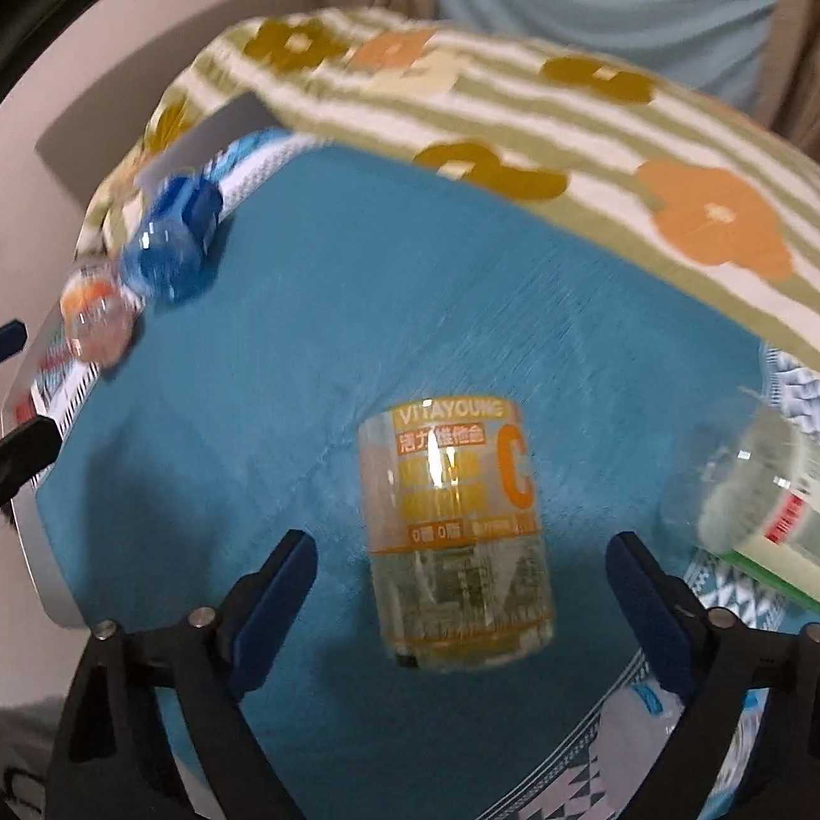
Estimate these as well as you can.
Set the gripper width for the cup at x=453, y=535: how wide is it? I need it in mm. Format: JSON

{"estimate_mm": 52}

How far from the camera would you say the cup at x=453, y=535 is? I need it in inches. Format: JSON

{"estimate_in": 4.0}

